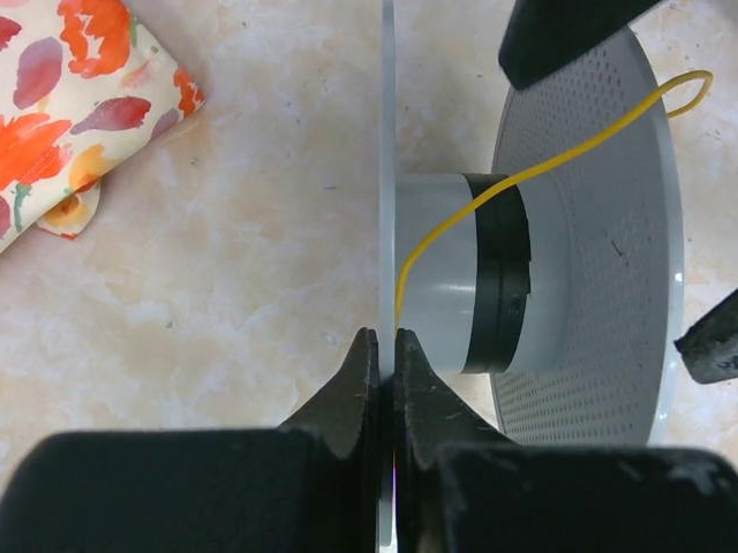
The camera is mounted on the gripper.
Which of pixel x=397, y=421 and pixel x=87, y=39 is at the greater distance from the camera? pixel x=87, y=39
Need the farther of pixel x=8, y=195 and pixel x=473, y=309 from the camera. pixel x=8, y=195
From the camera, how far is pixel x=403, y=236 in mm? Leave out the unit. 164
Pixel x=686, y=40 — depth in mm? Leave out the unit. 297
